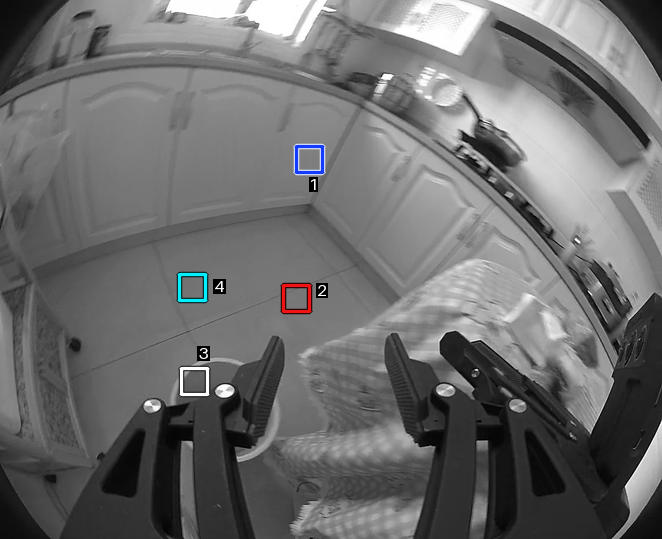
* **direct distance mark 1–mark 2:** 27.7 in.
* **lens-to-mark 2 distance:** 43.3 in.
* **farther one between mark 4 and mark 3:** Mark 4.
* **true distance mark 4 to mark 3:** 19.6 in.
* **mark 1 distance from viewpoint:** 47.3 in.
